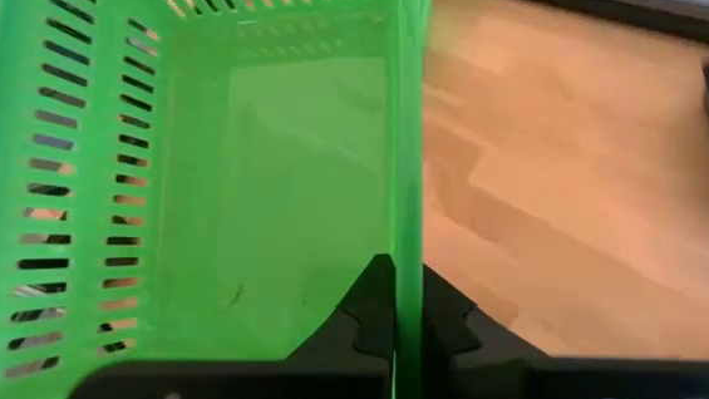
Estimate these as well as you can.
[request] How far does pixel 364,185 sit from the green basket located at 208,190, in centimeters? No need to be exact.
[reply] 8 centimetres.
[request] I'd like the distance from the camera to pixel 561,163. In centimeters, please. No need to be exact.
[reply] 44 centimetres.
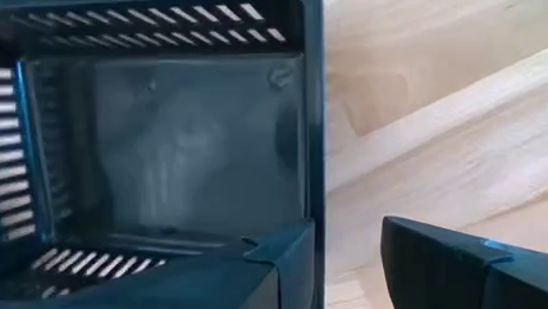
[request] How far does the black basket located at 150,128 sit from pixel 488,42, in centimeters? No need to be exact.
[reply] 13 centimetres.
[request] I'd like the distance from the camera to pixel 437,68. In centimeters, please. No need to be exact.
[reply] 14 centimetres.
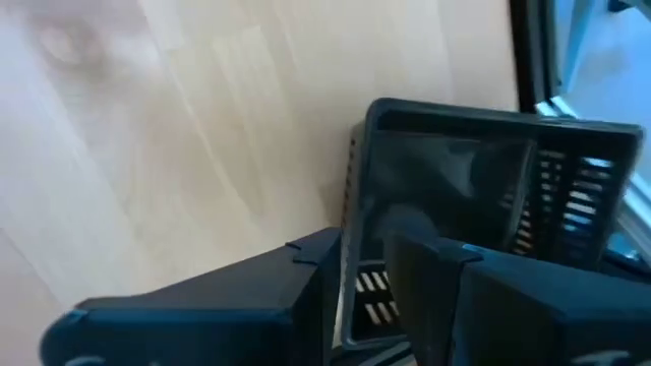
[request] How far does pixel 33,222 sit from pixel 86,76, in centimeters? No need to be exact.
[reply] 7 centimetres.
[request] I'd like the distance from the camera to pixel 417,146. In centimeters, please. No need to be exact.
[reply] 21 centimetres.
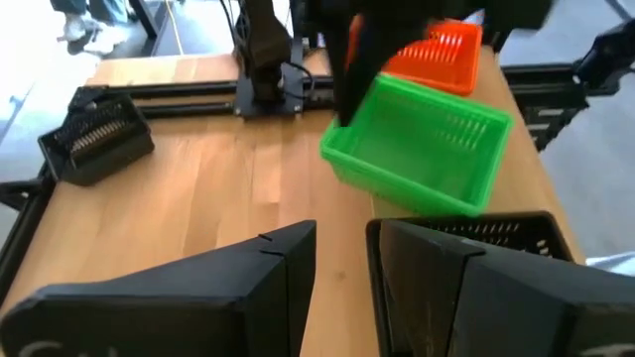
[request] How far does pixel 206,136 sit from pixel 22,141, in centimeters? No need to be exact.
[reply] 194 centimetres.
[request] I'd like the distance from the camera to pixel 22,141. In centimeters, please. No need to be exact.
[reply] 182 centimetres.
